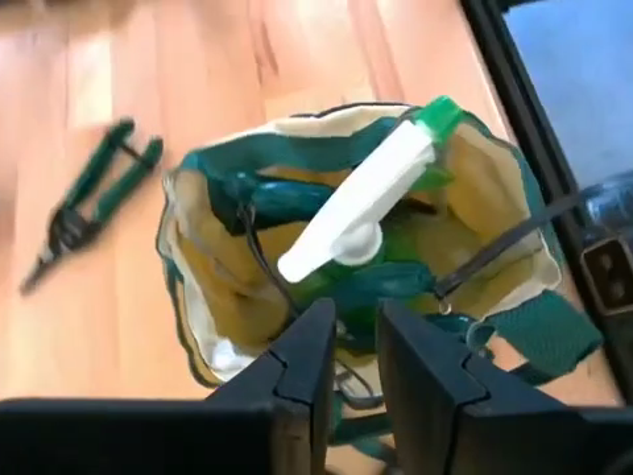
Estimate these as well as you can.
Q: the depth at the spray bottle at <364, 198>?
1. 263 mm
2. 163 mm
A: 2
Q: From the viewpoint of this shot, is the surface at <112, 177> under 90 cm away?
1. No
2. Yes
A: 2
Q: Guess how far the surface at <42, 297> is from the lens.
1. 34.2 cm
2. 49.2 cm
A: 1
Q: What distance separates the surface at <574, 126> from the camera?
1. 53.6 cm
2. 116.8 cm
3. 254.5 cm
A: 2
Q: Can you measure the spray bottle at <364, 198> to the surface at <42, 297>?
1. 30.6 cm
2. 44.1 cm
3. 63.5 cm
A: 1
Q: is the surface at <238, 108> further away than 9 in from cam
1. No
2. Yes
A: 2
